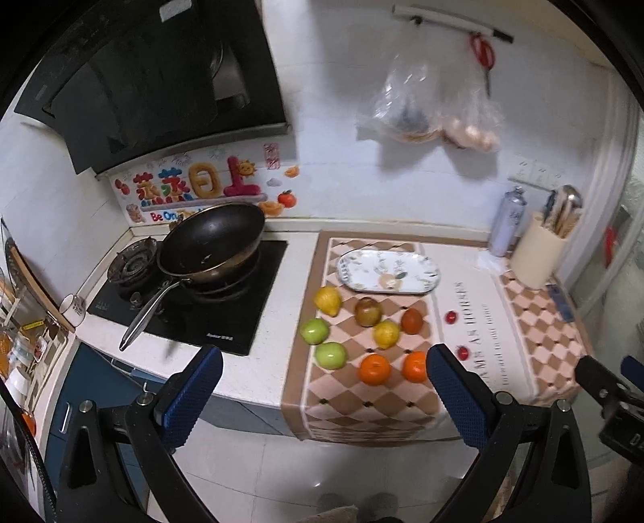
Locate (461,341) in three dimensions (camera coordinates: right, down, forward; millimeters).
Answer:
(316, 156, 487)

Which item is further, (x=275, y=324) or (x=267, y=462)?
(x=267, y=462)

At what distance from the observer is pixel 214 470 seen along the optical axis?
32.83 inches

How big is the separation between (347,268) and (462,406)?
59.1 cm

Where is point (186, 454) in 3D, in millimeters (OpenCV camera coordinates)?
(-710, 947, 874)

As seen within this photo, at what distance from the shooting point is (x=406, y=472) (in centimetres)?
81.2

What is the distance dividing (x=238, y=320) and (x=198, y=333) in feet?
0.358

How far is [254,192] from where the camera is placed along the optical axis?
2.441 ft

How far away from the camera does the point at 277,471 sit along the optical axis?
85.6cm

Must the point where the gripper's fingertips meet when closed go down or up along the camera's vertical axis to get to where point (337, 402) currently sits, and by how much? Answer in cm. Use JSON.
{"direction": "down", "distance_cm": 20.8}

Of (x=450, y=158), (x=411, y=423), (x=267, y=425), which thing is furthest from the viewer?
(x=267, y=425)

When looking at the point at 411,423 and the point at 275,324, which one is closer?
the point at 411,423

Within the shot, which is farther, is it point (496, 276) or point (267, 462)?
point (267, 462)

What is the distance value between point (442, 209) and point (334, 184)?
353 mm

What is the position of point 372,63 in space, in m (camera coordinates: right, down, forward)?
(0.120, -0.511, 0.430)

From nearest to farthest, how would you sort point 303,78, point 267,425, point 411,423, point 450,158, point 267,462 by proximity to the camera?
point 411,423 < point 303,78 < point 450,158 < point 267,425 < point 267,462

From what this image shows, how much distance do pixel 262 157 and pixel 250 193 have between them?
0.139 meters

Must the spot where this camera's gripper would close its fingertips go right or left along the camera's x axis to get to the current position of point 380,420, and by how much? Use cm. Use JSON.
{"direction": "right", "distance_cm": 11.1}

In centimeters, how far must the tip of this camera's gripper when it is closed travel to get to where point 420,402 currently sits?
39.1

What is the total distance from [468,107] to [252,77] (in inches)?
19.23

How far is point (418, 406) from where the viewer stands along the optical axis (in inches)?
15.52

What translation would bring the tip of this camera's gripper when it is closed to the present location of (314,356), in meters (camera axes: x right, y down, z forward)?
(-0.018, 0.139, 0.361)

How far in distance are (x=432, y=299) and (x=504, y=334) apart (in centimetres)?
22.0

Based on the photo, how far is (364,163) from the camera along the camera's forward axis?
0.641 metres

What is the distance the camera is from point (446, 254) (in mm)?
702

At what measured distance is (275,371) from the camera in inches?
18.47

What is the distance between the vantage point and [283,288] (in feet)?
2.078
